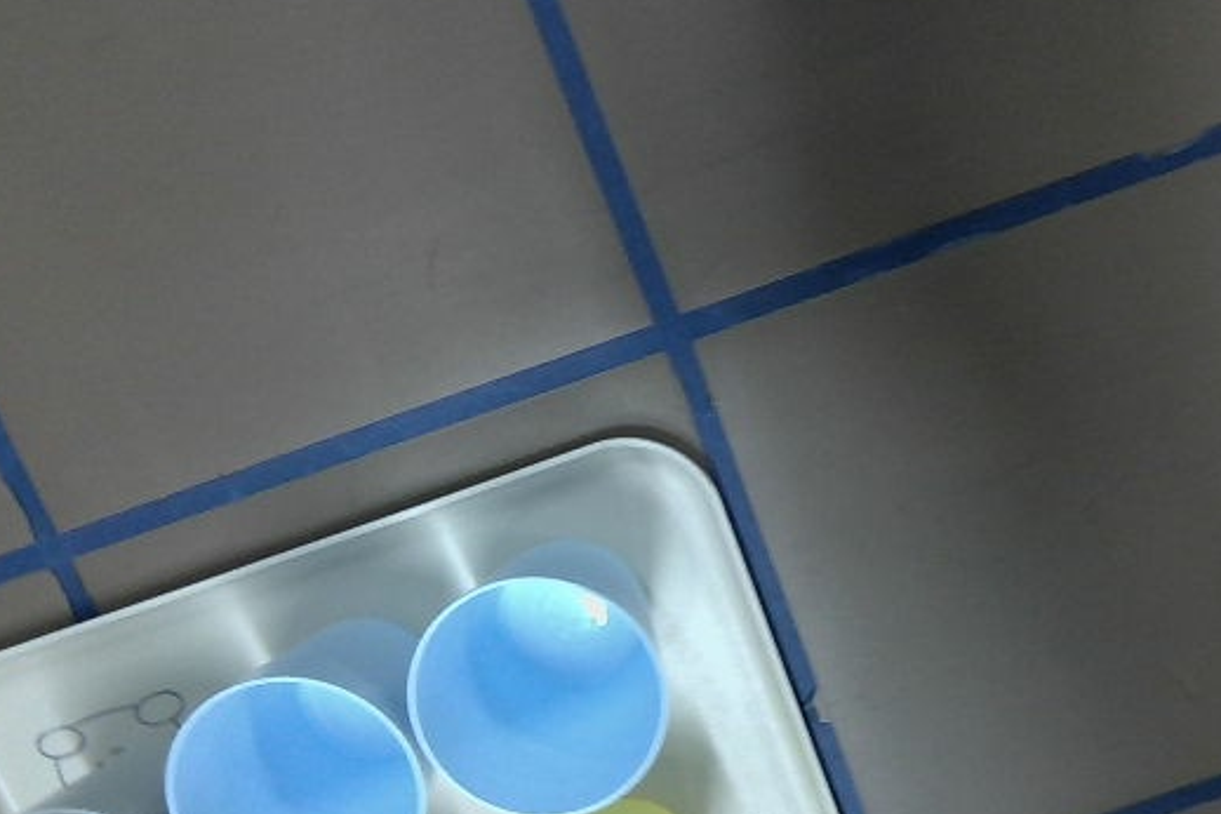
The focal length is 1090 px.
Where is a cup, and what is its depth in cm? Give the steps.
Location: (537, 685)
Edges: (410, 717), (655, 657)
Span in pixels = sqrt((655 - 410)^2 + (717 - 657)^2) = 252 px
True span ≈ 8.6 cm
Distance from the camera = focal length * true span / span in pixels = 1090 * 8.6 / 252 = 37.2 cm
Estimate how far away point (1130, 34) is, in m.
0.370
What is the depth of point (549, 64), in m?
0.367
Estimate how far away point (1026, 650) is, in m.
0.417
